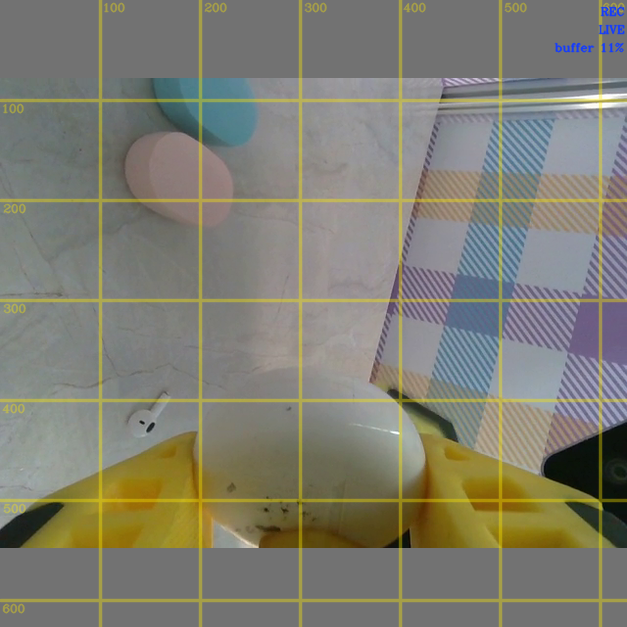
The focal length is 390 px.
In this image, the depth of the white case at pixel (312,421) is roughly 73 mm.
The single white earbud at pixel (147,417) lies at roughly 237 mm from the camera.
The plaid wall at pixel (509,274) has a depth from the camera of 597 mm.
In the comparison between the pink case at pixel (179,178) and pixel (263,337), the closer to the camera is the pink case at pixel (179,178).
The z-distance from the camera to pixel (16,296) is 164 mm.
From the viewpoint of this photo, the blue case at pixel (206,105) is 198 mm away.
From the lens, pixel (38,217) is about 164 mm away.
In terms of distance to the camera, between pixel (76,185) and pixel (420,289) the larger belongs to pixel (420,289).
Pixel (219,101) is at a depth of 205 mm.
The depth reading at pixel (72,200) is 175 mm.
